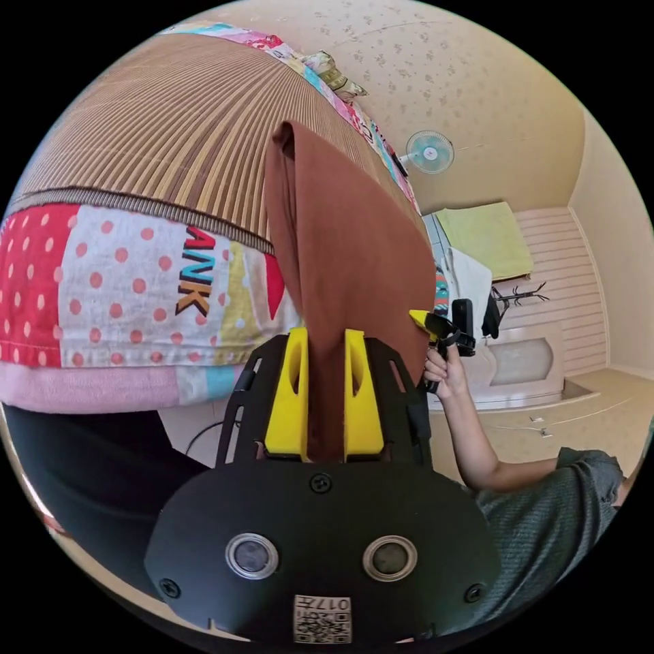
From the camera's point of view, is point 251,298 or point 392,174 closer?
point 251,298

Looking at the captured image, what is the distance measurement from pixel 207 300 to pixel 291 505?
15.1 cm

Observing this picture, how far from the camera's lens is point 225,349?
0.167 meters

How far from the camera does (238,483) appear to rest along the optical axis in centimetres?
4.4

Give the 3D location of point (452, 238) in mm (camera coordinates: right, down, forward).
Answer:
(1666, -1306, 2107)

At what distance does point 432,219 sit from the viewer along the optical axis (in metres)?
2.211

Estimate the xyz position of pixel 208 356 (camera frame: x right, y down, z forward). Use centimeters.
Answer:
(-11.3, 2.0, 15.7)

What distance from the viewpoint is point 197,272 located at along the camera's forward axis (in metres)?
0.125

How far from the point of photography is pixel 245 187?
0.516 ft

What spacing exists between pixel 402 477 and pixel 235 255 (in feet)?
0.615

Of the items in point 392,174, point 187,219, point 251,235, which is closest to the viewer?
point 187,219

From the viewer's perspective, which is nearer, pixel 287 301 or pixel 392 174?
pixel 287 301

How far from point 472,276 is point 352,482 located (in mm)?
1156

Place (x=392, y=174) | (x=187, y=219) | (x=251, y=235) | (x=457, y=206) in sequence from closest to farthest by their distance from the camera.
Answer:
(x=187, y=219) → (x=251, y=235) → (x=392, y=174) → (x=457, y=206)

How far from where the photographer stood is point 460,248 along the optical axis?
2047mm

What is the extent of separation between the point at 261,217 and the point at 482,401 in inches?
139.48

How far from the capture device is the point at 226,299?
149 mm

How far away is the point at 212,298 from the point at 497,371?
352.1 centimetres

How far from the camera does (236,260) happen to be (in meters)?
0.151

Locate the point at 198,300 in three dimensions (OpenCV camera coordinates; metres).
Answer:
(-0.105, -0.027, 0.131)

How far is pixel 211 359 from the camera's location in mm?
161

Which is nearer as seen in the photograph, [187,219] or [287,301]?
[187,219]

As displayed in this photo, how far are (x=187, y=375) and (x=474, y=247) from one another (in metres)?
3.007
